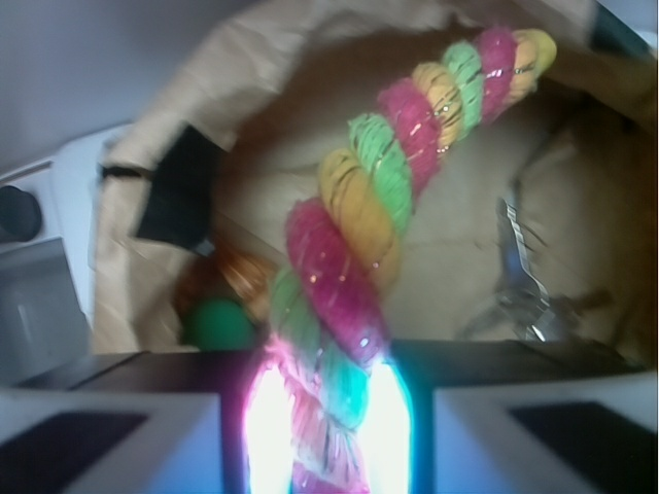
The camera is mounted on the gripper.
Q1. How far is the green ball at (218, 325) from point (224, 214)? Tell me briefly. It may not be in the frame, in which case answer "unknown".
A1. Roughly 6.4 centimeters in a straight line.

